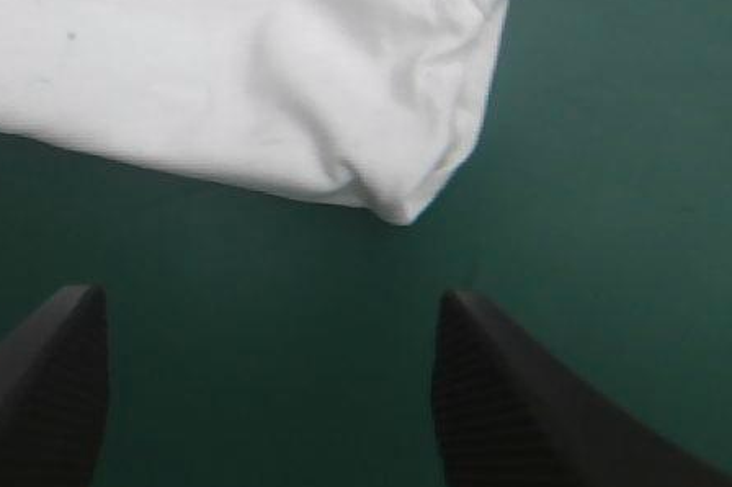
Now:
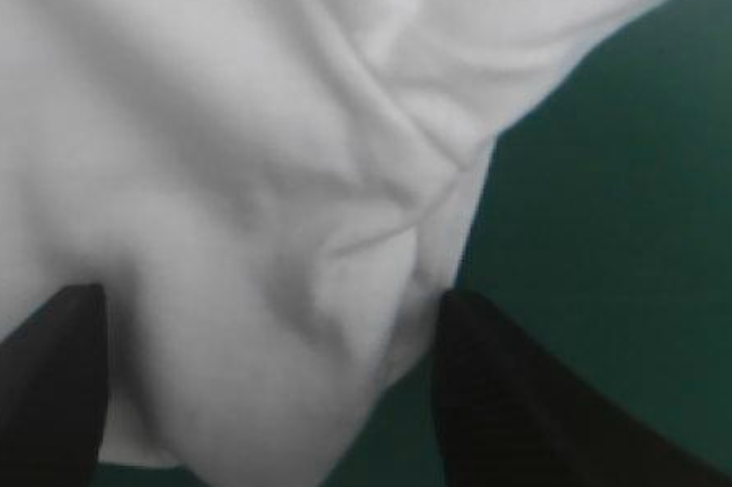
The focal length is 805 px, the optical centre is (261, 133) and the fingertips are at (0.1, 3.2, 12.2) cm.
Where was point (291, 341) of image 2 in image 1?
[405, 111]
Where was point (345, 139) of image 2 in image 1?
out of view
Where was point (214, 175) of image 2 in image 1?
[361, 28]
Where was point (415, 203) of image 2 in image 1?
[464, 33]
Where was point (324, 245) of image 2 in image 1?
[420, 57]
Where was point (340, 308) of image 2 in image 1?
[427, 90]
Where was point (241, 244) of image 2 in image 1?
[373, 64]
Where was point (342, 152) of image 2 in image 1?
[427, 5]
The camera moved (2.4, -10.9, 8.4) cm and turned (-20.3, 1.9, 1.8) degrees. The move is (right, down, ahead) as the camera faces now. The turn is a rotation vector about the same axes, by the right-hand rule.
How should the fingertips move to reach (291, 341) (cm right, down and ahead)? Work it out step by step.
Same point in image 1: (405, 111)
Lens distortion: small
Corrected for the turn = (405, 111) rotated by (20.3, -1.9, -1.8) degrees = (382, -194)
Shift in y = -194 - 341 = -535 px
Pixels from centre = -194 - 133 = -327 px
Depth = (focal length * move down - pixels from centre * move ahead) / shift = (805 * (-10.9) - (-327) * 8.4) / (-535) = (-8774.5 - (-2746.8)) / (-535) = -6027.7 / (-535) = 11.3 cm
Right of the camera = (x - centre x) * depth / focal length = (291 - 261) * 11.3 / 805 = 0.4 cm
Down from the camera = (y - centre y) * depth / focal length = (341 - 133) * 11.3 / 805 = 2.9 cm
From the fingertips = (right, down, depth) - fingertips = (0.4, 2.9, 11.3) - (0.1, 3.2, 12.2) = (0.3, -0.3, -0.9) cm
Would closing now pinch that exact spot? yes
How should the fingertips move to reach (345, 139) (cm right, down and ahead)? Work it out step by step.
Same point in image 1: out of view, so can't triangulate
Estimated depth ~ 10.3 cm
Right of the camera = (x - centre x) * depth / focal length = (345 - 261) * 10.3 / 805 = 1.1 cm
Down from the camera = (y - centre y) * depth / focal length = (139 - 133) * 10.3 / 805 = 0.1 cm
From the fingertips = (right, down, depth) - fingertips = (1.1, 0.1, 10.3) - (0.1, 3.2, 12.2) = (1.0, -3.1, -1.9) cm
Would closing now pinch that exact spot? no
